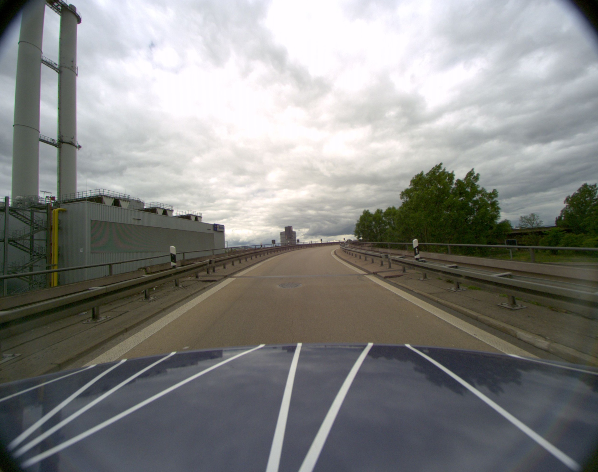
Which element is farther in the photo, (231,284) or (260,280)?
(260,280)

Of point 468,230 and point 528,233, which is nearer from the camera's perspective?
point 468,230

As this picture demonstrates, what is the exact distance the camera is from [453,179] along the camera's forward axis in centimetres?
1309

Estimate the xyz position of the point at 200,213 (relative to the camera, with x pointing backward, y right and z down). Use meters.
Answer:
(-57.23, -27.24, -6.69)

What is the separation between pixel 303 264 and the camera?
46.3 feet

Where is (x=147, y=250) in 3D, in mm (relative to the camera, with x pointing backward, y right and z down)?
(-40003, -29093, 2310)

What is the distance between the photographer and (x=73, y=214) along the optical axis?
104 ft

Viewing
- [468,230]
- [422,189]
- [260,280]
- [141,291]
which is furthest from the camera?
[422,189]

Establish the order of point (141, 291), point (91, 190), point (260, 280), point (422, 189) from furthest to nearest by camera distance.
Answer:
point (91, 190) > point (422, 189) > point (260, 280) > point (141, 291)

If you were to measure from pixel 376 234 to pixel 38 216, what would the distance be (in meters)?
52.5

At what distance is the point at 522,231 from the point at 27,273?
118 metres

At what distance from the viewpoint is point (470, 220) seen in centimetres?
1120

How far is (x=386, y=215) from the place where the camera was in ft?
97.0

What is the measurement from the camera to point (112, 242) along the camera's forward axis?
112 ft

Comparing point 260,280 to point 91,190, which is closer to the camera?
point 260,280

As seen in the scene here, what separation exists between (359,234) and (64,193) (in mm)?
75911

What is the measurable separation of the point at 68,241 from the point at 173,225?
16.6 metres

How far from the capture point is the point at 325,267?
40.3 feet

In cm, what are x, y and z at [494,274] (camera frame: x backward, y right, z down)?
(-514, 476, 88)

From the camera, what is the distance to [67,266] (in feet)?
103

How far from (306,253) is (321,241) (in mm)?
21416

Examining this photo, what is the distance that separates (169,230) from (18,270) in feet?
68.1

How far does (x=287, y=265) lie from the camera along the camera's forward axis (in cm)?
1339
